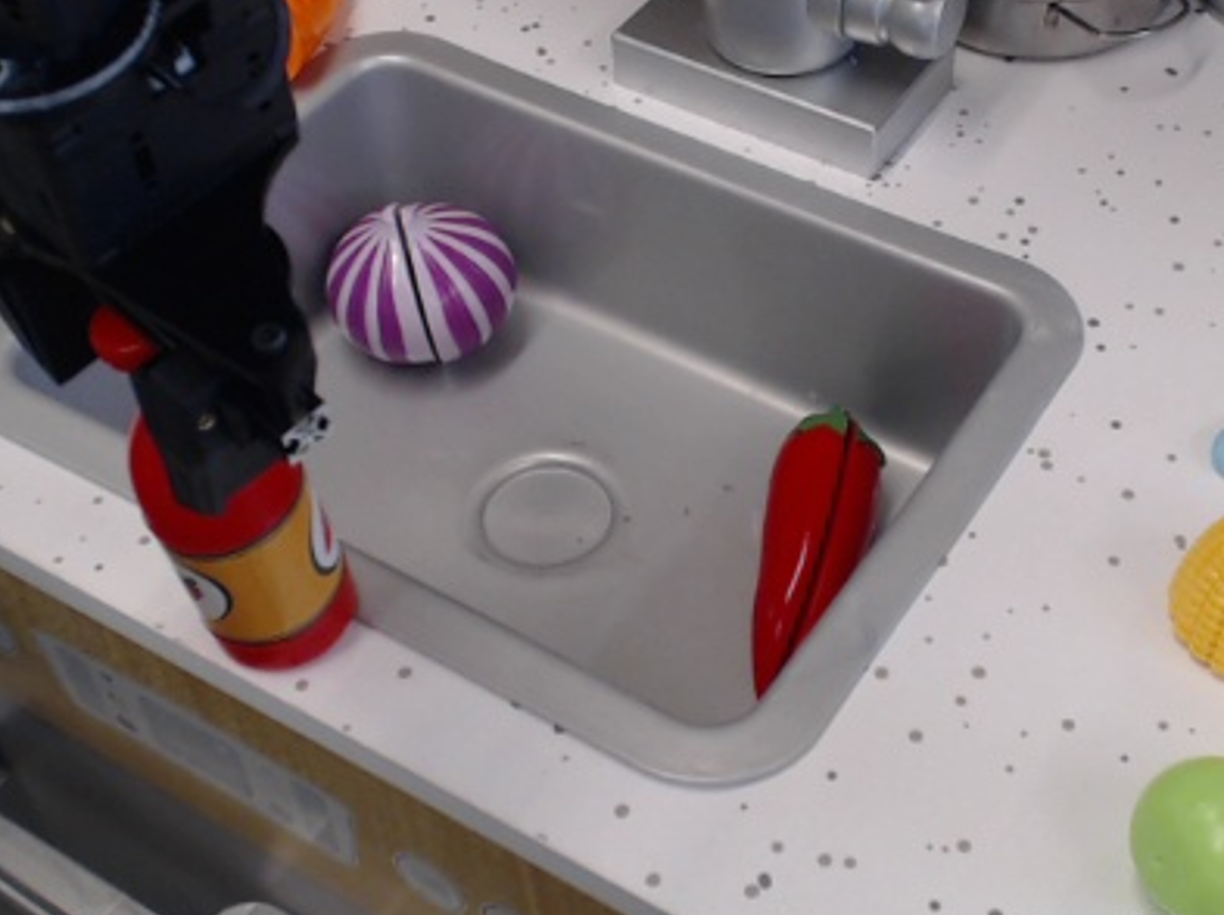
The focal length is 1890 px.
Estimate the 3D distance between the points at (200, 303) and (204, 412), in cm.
2.1
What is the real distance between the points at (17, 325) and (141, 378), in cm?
6.0
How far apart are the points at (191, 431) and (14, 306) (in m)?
0.066
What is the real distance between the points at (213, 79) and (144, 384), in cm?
5.5
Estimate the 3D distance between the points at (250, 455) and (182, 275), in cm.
5.8
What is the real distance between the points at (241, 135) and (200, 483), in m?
0.066
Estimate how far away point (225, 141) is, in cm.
32.0
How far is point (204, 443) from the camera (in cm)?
32.8
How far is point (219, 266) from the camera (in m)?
0.317
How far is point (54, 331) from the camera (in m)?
0.379
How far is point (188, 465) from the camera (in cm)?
33.7
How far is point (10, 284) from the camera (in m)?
0.359
